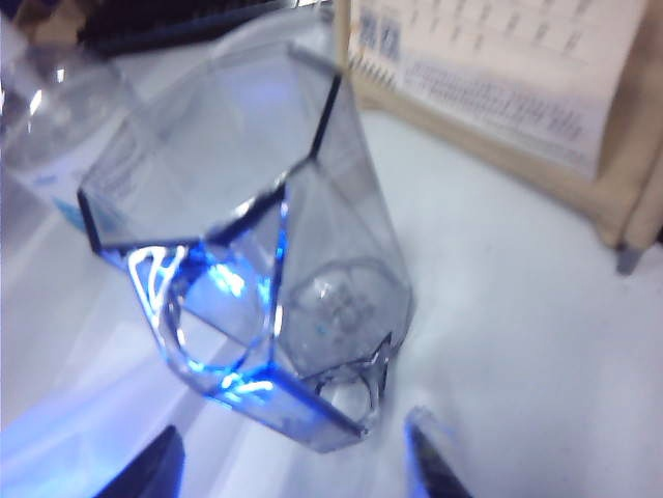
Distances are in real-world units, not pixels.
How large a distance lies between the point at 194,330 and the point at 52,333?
9.8 cm

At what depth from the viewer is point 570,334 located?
161mm

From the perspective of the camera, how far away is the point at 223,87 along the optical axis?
0.503 feet

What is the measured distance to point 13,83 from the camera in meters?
0.24

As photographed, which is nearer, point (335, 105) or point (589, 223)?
point (335, 105)

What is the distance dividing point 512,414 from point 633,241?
2.74 inches

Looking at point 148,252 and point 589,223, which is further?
point 589,223

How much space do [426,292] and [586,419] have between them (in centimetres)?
7.1

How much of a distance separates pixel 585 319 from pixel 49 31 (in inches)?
26.35

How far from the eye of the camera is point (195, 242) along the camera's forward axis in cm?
10.1

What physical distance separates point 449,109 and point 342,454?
0.15 m

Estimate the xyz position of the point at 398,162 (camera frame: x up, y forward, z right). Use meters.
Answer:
(0.044, 0.245, 0.032)

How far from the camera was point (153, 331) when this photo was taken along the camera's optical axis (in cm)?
9.7

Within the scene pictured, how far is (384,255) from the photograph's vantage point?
0.15 meters

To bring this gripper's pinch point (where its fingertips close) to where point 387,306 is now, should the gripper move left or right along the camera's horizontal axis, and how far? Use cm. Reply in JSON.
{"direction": "right", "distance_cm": 2.7}

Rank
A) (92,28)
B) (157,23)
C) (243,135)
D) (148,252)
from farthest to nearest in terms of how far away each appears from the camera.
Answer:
(92,28) → (157,23) → (243,135) → (148,252)

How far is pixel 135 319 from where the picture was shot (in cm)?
24.3

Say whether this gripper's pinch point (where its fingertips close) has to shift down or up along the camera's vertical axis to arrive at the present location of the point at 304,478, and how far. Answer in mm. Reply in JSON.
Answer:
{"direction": "down", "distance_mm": 42}

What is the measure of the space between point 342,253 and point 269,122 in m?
0.06

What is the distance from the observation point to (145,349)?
22.7cm

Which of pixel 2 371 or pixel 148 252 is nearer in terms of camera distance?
pixel 148 252

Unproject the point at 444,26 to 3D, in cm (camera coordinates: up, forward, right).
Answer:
(9.1, 19.6, 4.4)

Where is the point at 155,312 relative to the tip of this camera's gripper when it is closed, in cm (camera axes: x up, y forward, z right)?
(2.4, 0.3, -2.9)

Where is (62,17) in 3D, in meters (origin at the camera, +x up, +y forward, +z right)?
(0.280, 0.572, -0.334)

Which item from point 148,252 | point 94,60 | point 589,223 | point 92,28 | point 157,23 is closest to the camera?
point 148,252

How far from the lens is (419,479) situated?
89mm

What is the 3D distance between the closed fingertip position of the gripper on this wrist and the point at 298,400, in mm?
9
